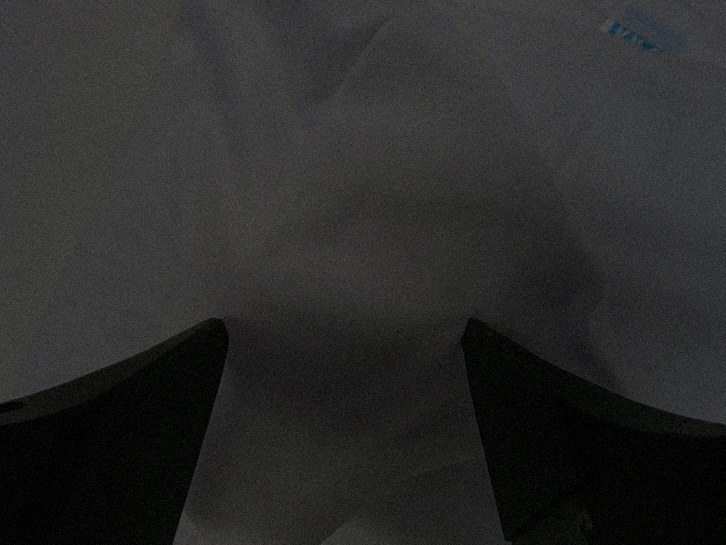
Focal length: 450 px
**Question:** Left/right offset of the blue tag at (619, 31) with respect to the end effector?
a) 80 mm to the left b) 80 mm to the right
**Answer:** b

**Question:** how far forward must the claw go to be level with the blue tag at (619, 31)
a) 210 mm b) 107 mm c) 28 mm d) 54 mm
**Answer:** d

